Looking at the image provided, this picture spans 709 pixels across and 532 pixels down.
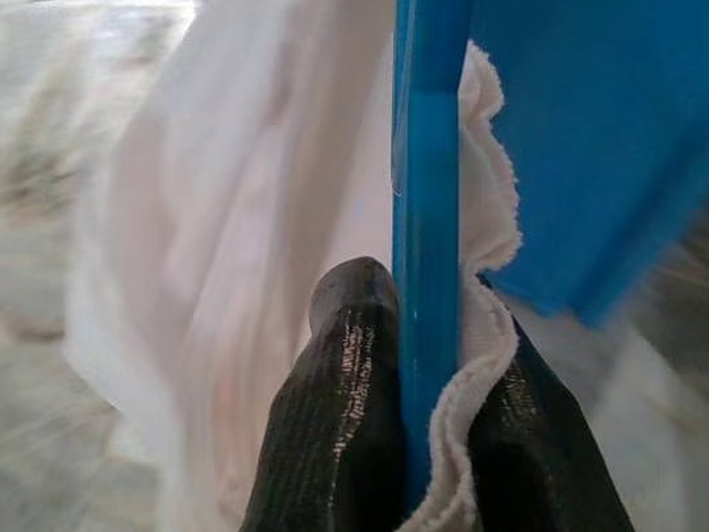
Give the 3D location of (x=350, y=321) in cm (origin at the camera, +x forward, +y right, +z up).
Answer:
(7.1, -0.1, -0.8)

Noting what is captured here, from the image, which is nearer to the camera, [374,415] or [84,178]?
[374,415]

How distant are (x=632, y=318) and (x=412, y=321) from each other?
96.5cm

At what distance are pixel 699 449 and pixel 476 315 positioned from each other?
943 mm

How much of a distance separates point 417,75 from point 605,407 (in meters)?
0.884

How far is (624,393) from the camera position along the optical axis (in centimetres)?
83.8

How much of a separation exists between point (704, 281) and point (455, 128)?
1.077m

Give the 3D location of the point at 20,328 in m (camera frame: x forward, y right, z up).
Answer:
(0.849, -0.531, -0.099)

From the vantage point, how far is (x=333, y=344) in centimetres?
6.9

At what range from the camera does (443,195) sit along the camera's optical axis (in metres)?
0.067

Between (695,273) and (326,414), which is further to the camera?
(695,273)

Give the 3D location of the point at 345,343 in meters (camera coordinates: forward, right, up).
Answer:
(0.068, -0.001, -0.010)

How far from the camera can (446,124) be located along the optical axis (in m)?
0.070

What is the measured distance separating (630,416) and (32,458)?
89.3 centimetres

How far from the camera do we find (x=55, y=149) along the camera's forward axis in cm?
104.2

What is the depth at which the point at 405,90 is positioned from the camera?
0.242 ft

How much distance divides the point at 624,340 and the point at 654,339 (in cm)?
5.4

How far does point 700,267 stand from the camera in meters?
0.964

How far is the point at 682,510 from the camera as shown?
2.544ft

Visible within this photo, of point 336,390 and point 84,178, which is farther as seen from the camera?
point 84,178

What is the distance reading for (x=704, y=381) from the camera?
0.854 metres
